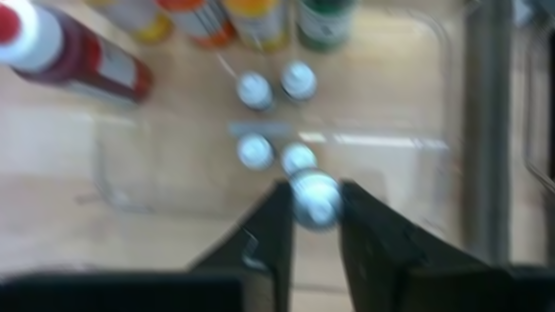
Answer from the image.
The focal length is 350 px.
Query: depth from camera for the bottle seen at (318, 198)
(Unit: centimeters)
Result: 9.8
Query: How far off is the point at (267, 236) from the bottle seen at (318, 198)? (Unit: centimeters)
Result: 3.1
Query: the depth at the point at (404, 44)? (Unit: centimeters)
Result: 22.2
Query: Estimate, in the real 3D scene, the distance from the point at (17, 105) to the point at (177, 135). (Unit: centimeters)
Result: 11.4
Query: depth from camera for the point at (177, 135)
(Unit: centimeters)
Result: 23.1
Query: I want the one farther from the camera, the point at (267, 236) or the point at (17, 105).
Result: point at (17, 105)
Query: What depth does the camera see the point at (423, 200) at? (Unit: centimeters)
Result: 21.9
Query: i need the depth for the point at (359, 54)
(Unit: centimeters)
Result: 22.4
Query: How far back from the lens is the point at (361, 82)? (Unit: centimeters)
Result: 22.4
